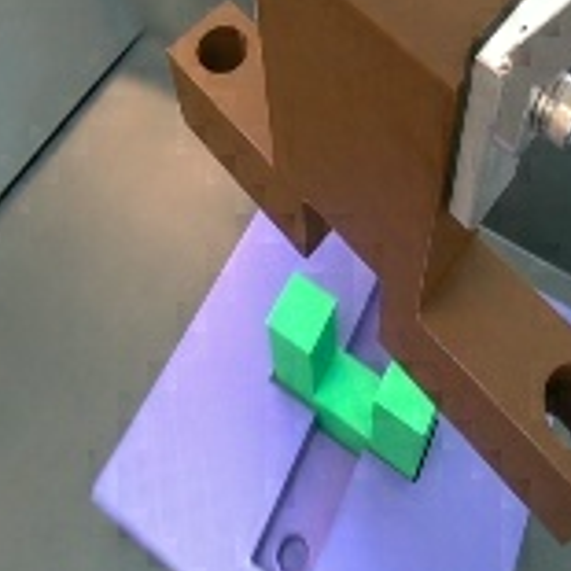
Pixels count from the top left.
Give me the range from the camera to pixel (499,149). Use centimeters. 11.0 cm
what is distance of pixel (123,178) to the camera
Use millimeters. 517 mm
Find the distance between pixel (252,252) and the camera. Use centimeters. 41.5 cm
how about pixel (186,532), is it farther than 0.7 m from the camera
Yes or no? no
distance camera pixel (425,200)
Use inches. 5.0 in
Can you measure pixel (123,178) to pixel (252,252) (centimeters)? 16.5 cm
